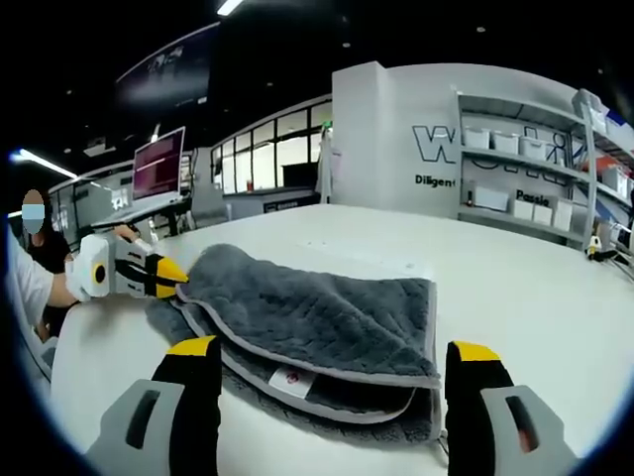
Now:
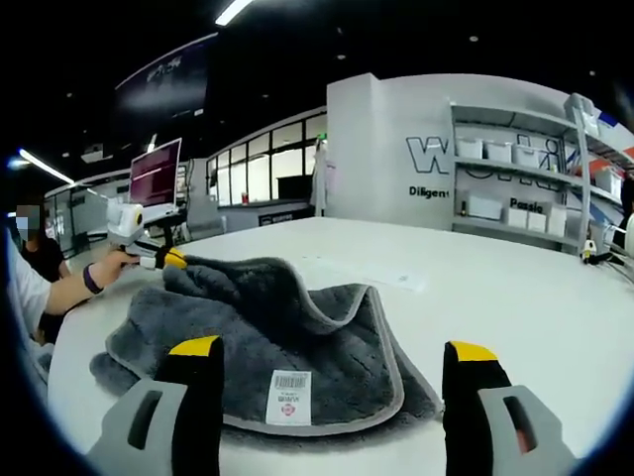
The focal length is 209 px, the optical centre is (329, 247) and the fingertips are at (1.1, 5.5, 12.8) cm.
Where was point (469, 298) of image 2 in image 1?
[475, 288]
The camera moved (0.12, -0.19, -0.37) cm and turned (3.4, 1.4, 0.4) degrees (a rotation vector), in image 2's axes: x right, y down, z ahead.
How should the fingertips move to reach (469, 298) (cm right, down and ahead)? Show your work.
Same point in image 1: (475, 288)
Lens distortion: too large to triangulate
Depth ≈ 27.3 cm
Right of the camera ≈ 22.3 cm
Down from the camera ≈ 8.3 cm
From the fingertips = (right, down, depth) - fingertips = (22.3, 8.3, 27.3) - (1.1, 5.5, 12.8) = (21.2, 2.8, 14.5) cm
Between the fingers? no
